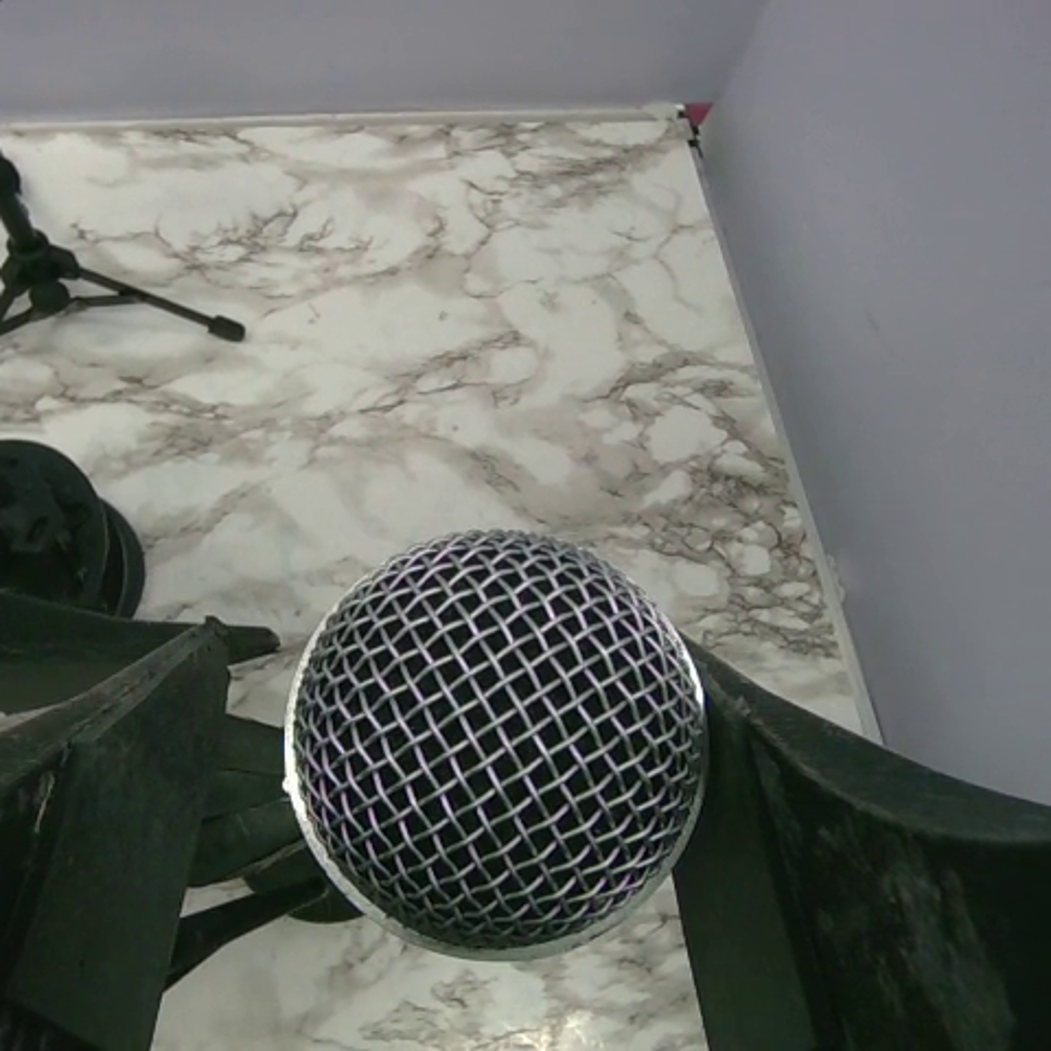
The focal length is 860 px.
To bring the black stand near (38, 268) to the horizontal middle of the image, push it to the right.
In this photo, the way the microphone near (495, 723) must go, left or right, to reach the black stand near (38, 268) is left.
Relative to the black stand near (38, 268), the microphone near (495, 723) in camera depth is closer.
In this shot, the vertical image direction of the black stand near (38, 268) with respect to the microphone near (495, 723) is up.
